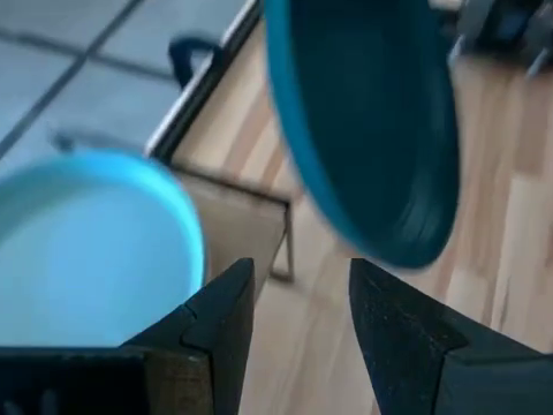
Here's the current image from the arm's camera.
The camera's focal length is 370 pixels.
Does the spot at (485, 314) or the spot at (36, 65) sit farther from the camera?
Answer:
The spot at (36, 65)
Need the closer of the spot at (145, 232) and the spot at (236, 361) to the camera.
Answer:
The spot at (236, 361)
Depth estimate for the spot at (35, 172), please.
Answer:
Around 0.265 meters
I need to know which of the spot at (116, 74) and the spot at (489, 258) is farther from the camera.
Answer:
The spot at (116, 74)
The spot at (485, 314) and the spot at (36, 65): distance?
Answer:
Around 2.325 meters
